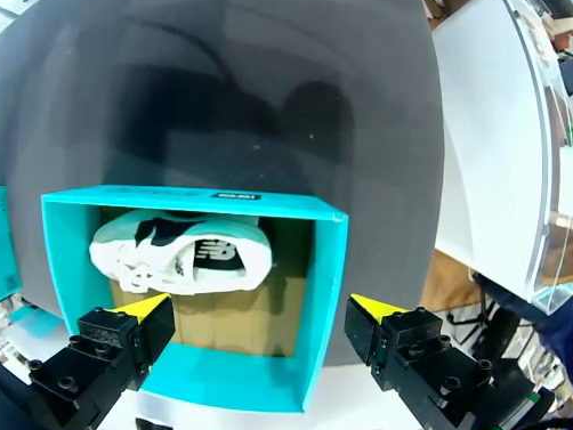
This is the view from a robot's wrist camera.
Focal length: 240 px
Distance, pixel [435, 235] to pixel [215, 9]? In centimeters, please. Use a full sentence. The Euclidean distance from pixel [435, 235] to pixel [215, 9] measures 56cm.
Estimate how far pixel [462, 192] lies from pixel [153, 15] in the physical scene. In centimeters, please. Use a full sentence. From pixel [153, 15] to pixel [462, 192] it is 113cm.
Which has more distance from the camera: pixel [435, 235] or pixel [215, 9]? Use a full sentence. Of pixel [215, 9] and pixel [435, 235], the more distant from the viewpoint is pixel [435, 235].
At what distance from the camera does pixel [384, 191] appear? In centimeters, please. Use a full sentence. The estimated depth of pixel [384, 191] from the camera is 36cm.
